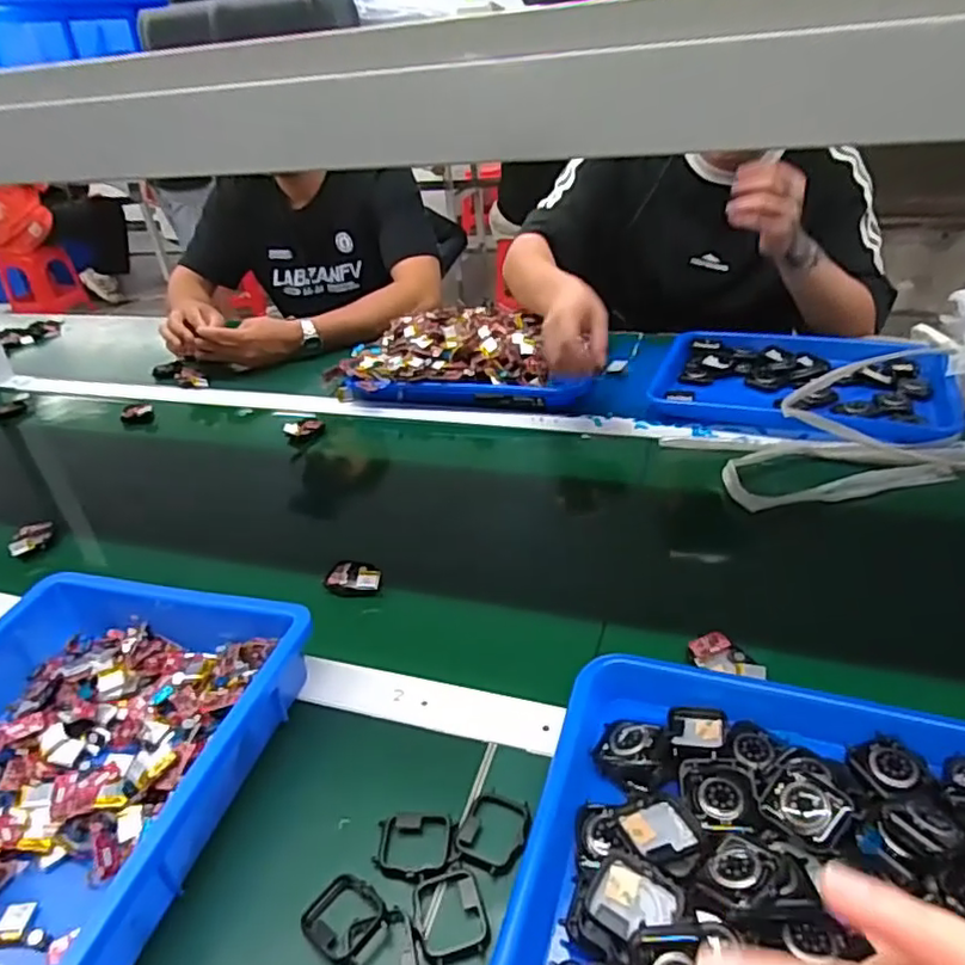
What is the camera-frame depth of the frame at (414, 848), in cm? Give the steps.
Edge pixels: (373, 856), (452, 856)
Actual size across the view: about 4.7 cm
Size in pixels = 452 - 373 = 79 px
Focal length: about 700 px
Distance from the camera = focal length * actual size / size in pixels = 700 * 4.7 / 79 = 41.6 cm
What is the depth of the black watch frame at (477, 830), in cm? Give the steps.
Edge pixels: (513, 800), (478, 868)
Actual size across the view: about 4.6 cm
Size in pixels = sqrt((513 - 478)^2 + (868 - 800)^2) = 76 px
Distance from the camera = focal length * actual size / size in pixels = 700 * 4.6 / 76 = 42.4 cm
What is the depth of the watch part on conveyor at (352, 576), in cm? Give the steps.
Edge pixels: (324, 579), (382, 579)
Actual size across the view: about 5.2 cm
Size in pixels = 382 - 324 = 58 px
Distance from the camera = focal length * actual size / size in pixels = 700 * 5.2 / 58 = 62.8 cm
